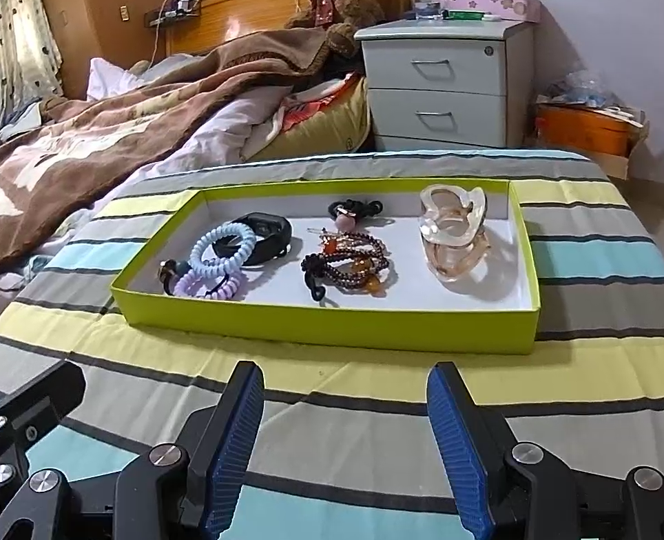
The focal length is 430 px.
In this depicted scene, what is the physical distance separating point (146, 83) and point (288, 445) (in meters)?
1.76

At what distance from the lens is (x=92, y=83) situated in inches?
69.06

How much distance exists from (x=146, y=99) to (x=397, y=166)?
3.919 ft

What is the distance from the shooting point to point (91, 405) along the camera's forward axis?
0.23m

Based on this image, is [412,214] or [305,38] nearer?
[412,214]

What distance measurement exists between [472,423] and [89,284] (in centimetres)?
36.0

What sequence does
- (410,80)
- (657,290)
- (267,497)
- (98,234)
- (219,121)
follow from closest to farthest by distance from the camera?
(267,497), (657,290), (98,234), (219,121), (410,80)

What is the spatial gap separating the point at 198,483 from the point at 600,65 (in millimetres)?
1468

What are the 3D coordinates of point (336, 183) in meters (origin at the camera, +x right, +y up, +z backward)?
(0.004, 0.072, -0.347)

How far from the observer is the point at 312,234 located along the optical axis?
341 mm

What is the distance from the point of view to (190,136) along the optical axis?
2.719 feet

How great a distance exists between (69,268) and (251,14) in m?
1.70

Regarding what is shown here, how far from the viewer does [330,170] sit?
1.461 feet

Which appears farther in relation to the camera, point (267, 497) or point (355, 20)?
point (355, 20)

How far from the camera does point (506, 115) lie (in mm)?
930

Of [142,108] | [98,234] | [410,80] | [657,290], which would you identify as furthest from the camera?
[142,108]

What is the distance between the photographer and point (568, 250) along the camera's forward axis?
0.28 metres

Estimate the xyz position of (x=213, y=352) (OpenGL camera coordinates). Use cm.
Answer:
(-7.4, -5.2, -25.5)

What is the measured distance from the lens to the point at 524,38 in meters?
0.98

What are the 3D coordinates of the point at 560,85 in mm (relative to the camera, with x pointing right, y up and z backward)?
(716, 579, -1104)

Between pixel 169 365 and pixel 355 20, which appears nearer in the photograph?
pixel 169 365

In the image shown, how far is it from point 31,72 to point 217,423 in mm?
2980

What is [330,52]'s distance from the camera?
1.13 meters
